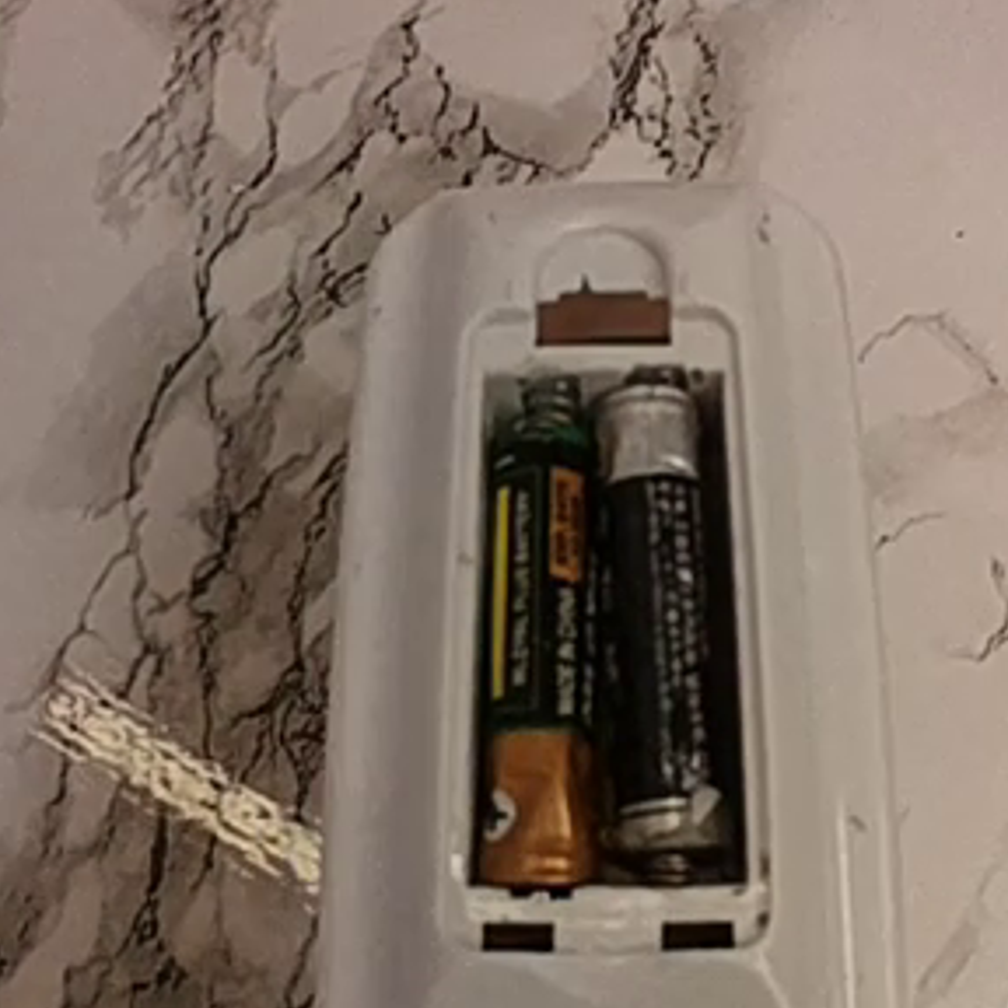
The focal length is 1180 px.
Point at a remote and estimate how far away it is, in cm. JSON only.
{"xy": [614, 890], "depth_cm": 8.8}
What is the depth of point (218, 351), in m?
0.201
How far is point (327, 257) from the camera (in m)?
0.210
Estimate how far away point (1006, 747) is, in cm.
19.4
